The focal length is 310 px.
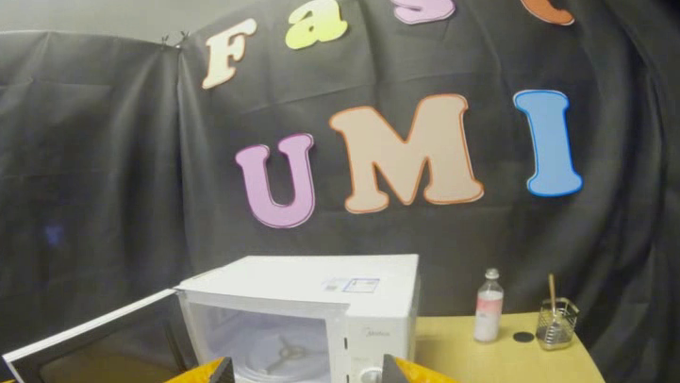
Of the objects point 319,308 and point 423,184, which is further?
point 423,184

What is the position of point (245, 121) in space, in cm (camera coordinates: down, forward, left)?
(-27.4, 94.7, 30.5)

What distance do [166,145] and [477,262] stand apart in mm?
1182

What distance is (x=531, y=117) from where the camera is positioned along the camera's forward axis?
626mm

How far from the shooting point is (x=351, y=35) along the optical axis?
2.644ft

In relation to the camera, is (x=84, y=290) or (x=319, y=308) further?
(x=84, y=290)

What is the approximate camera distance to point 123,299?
0.782 m

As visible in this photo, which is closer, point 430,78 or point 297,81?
point 430,78

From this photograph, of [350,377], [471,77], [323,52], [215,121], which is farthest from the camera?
[215,121]

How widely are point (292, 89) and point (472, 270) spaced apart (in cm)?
77.2

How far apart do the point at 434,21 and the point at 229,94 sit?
0.730 metres

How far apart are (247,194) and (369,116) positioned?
0.470 metres

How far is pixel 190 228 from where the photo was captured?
1052 mm

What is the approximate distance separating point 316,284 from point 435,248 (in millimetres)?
398

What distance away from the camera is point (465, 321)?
0.704m

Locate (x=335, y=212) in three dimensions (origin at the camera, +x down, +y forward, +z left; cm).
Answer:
(6.5, 82.3, 1.2)

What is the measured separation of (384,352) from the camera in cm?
32.5

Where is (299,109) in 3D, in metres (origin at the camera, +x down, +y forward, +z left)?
(-0.279, 0.866, 0.114)

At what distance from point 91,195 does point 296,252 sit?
29.80 inches

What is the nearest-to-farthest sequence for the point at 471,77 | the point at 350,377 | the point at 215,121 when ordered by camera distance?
1. the point at 350,377
2. the point at 471,77
3. the point at 215,121

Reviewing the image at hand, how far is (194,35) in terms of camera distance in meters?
1.106

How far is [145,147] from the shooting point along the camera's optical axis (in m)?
0.981

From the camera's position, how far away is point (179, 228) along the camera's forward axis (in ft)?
3.443
